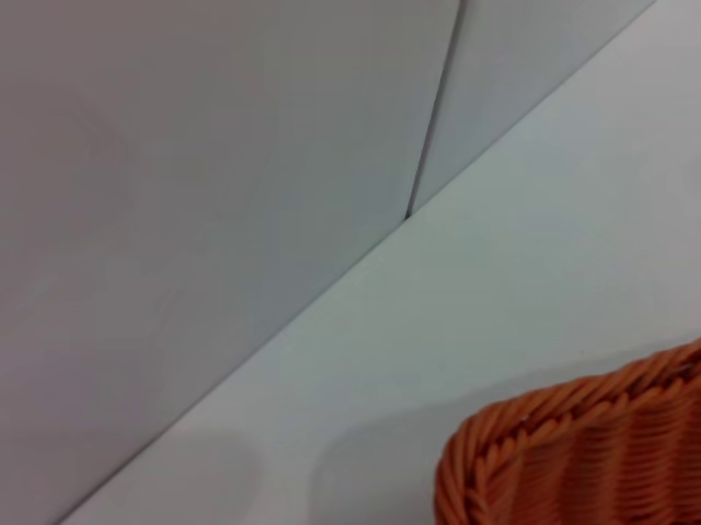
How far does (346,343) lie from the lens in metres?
0.31

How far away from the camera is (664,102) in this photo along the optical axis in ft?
1.40

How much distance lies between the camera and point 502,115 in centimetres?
36.7

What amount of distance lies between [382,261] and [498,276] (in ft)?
0.19

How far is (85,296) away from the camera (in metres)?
0.18

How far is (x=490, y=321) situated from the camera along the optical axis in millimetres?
323

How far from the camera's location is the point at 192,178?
185mm

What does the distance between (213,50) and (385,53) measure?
0.08 m

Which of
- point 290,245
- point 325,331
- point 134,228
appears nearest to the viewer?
point 134,228

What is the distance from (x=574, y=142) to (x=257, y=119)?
0.26m

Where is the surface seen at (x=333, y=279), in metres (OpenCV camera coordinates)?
(-0.005, 0.007, 0.323)

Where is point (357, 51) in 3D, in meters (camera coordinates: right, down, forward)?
(0.005, -0.067, 0.210)

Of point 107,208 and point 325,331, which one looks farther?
point 325,331

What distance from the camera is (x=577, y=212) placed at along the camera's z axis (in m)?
0.37

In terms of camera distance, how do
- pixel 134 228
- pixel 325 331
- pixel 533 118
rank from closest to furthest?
pixel 134 228
pixel 325 331
pixel 533 118

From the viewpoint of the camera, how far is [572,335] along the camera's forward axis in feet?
1.05

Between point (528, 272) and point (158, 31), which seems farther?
point (528, 272)

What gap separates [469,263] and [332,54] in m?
0.17

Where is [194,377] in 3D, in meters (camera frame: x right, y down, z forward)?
(-0.060, 0.045, 0.269)

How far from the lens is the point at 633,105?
0.42 meters

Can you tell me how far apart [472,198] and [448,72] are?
107 millimetres

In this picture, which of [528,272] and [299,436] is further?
[528,272]
